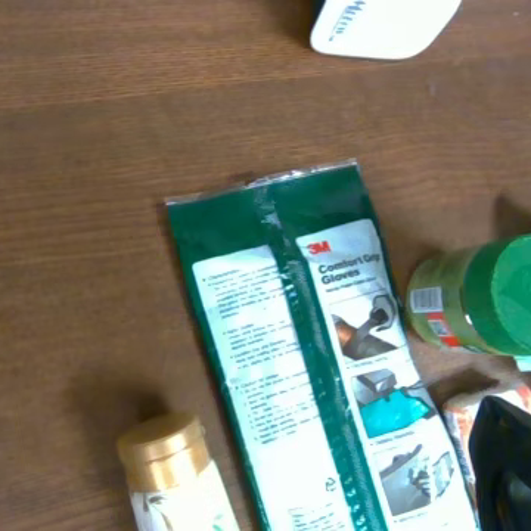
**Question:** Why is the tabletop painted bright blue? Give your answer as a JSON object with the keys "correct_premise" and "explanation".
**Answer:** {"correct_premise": false, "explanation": "The tabletop isn't bright blue; it is brown with a wood grain."}

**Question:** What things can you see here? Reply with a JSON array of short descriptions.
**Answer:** ["green and white glove package", "container with a green lid", "bottle with a gold cap", "white object with blue lettering", "partly hidden colorful packet", "black object at the right edge", "brown wood-grain surface"]

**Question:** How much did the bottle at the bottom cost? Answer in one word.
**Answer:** Unknown

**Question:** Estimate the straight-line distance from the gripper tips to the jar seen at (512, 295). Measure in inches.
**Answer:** 8.9 inches

